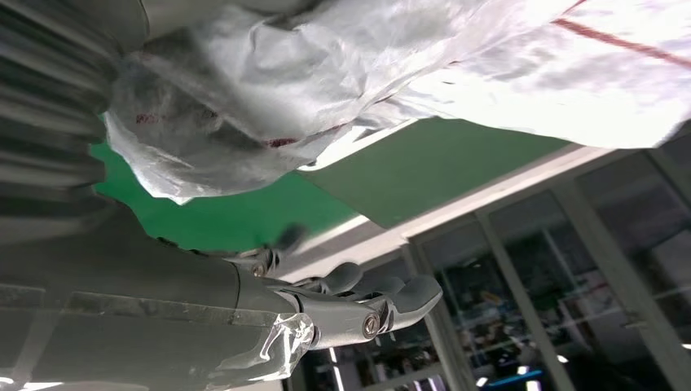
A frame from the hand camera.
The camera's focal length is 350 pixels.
What's the camera's distance to the spot at pixel column 515, row 296? Roughly is fine.

I'd say 2.5 m.

How far back from the lens is the spot at pixel column 634, row 266? Roughly is fine.

About 2.3 m from the camera.

From this vantage point, how far off is the spot at pixel column 466, row 343? Roughly is fine.

It's about 2.6 m away.

Estimate the distance from the camera to the spot at pixel column 640, row 195. Roughly is fine.

It's roughly 2.4 m from the lens.

How far away from the viewer does the spot at pixel column 465, row 260 sit? Roughly is fine.

The spot at pixel column 465, row 260 sits about 2.8 m away.

distance from camera to the spot at pixel column 501, row 320? Roughly is fine.

About 2.5 m from the camera.

